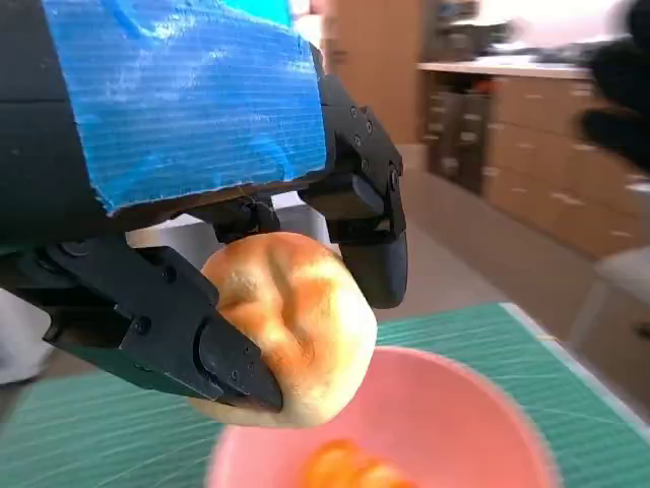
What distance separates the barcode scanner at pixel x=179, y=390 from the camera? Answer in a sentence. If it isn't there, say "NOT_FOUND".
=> NOT_FOUND
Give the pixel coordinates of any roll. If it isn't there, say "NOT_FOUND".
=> x=350, y=468
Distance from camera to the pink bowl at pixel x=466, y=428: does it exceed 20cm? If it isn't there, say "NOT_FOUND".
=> yes
